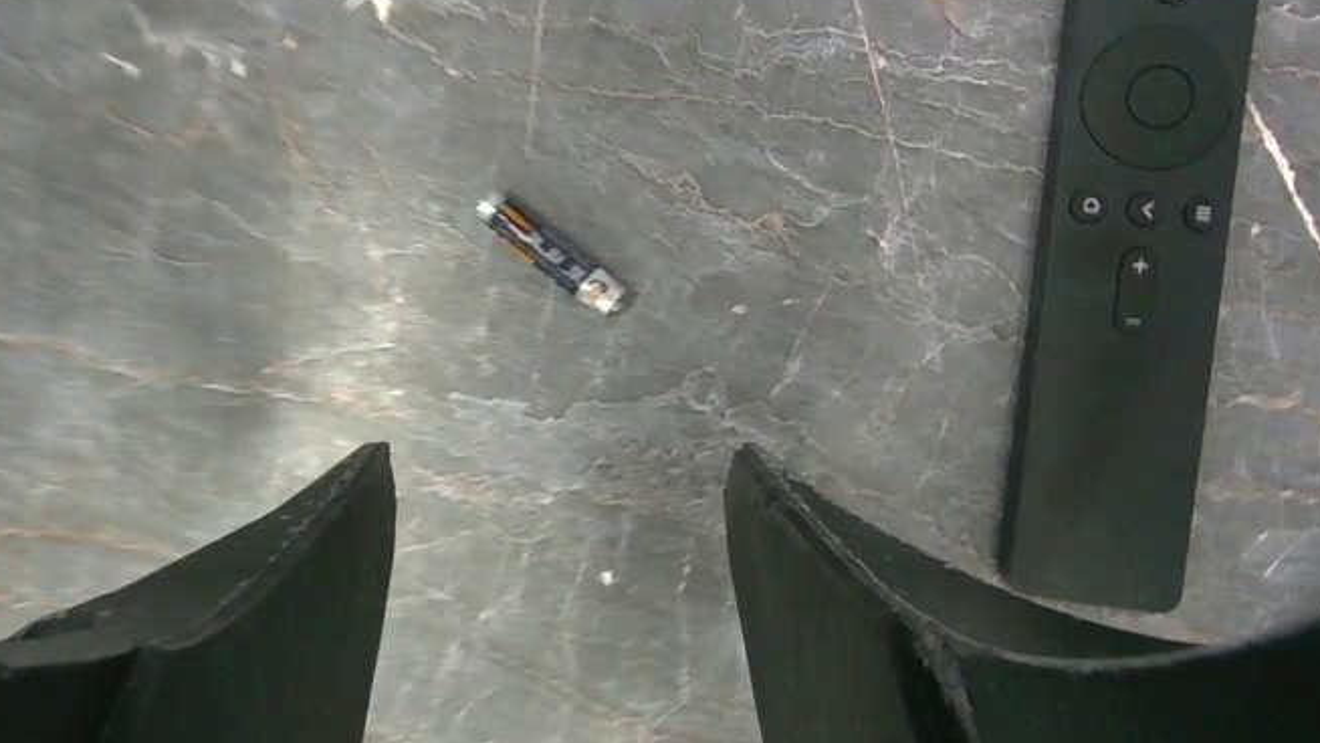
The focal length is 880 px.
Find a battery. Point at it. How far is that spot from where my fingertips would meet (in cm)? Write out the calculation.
Where the fingertips would meet: at (559, 460), depth: about 15.0 cm
Battery: at (554, 255), depth: about 21.6 cm
Ahead = object depth - fingertip depth = 21.6 - 15.0 = 6.6 cm
Right of the fingertips: about -0.2 cm
Down from the fingertips: about -4.3 cm
Straight-line distance = sqrt(ahead^2 + right^2 + down^2) = sqrt(6.6^2 + (-0.2)^2 + (-4.3)^2) = 7.9 cm
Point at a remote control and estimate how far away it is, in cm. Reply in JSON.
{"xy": [1131, 269], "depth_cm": 19.5}
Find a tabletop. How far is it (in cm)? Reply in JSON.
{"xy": [21, 178], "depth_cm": 24.1}
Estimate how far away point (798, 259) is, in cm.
21.6
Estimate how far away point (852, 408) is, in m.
0.21
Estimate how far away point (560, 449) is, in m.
0.22
